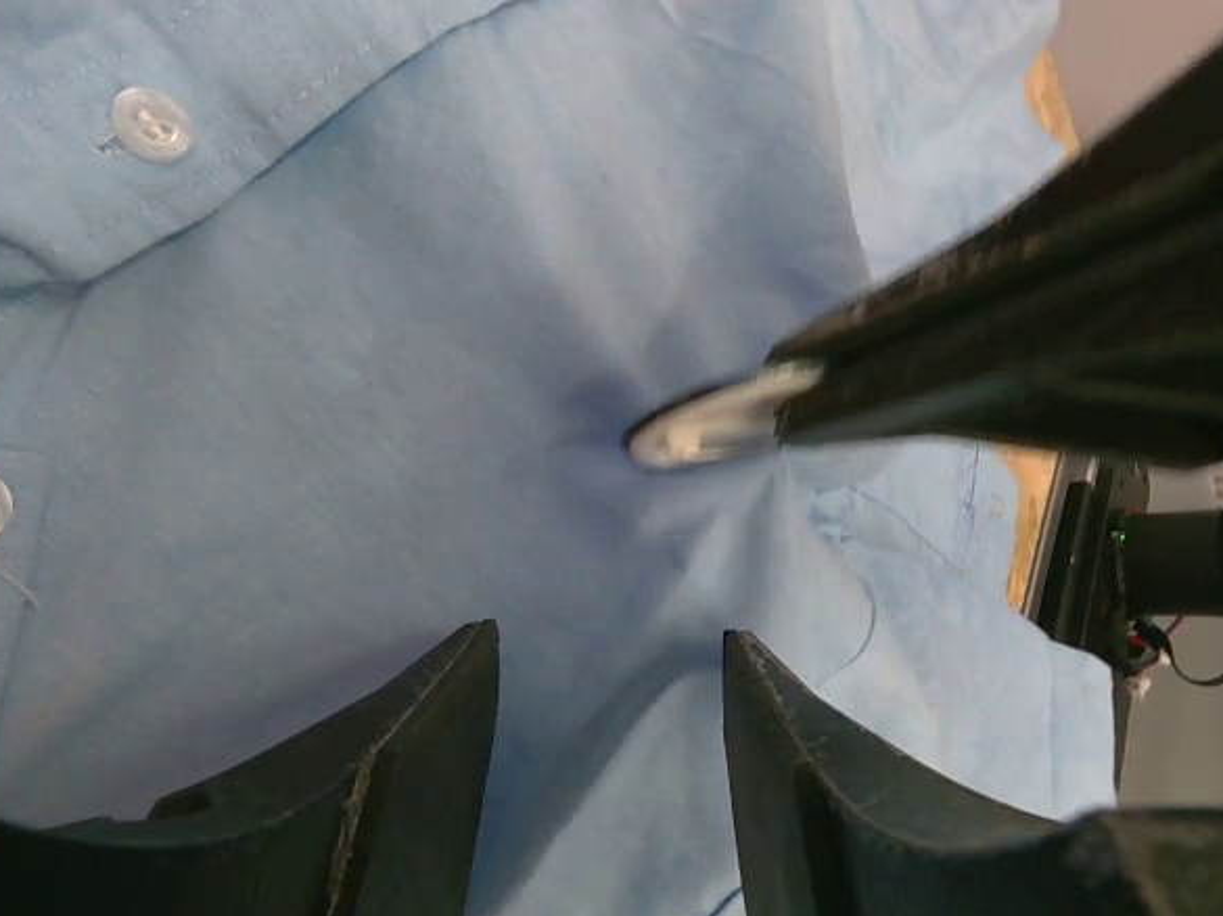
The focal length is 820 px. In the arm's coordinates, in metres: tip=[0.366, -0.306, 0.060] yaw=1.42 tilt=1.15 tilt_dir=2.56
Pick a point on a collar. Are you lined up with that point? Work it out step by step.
Collar: pixel (65, 203)
Spot straight below the gripper: (488, 639)
Error right in the picture ≈ -0.083 m
Error up in the picture ≈ 0.066 m
Picture right, in the arm's axes = (cos(yaw), sin(yaw)) = (cos(1.42), sin(1.42)) = (0.150, 0.989)
Picture up, in the arm's axes = (-sin(yaw), cos(yaw)) = (-0.989, 0.150)
Move = error right × picture right + error up × picture up = -0.083 × (0.150, 0.989) + 0.066 × (-0.989, 0.150) = (-0.078, -0.072) m
Goal = tip + move = (0.366, -0.306) + (-0.078, -0.072) = (0.288, -0.378) m
Distance to move = √((-0.078)² + (-0.072)²) = 0.106 m
Lined up (within 0.02 m)? 0.106 ≥ 0.02, so no
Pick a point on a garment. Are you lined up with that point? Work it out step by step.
Garment: pixel (312, 371)
Spot straight below the gripper: (488, 639)
Error right in the picture ≈ -0.042 m
Error up in the picture ≈ 0.049 m
Picture right, in the arm's axes = (cos(yaw), sin(yaw)) = (cos(1.42), sin(1.42)) = (0.150, 0.989)
Picture up, in the arm's axes = (-sin(yaw), cos(yaw)) = (-0.989, 0.150)
Move = error right × picture right + error up × picture up = -0.042 × (0.150, 0.989) + 0.049 × (-0.989, 0.150) = (-0.055, -0.034) m
Goal = tip + move = (0.366, -0.306) + (-0.055, -0.034) = (0.311, -0.340) m
Distance to move = √((-0.055)² + (-0.034)²) = 0.065 m
Lined up (within 0.02 m)? 0.065 ≥ 0.02, so no
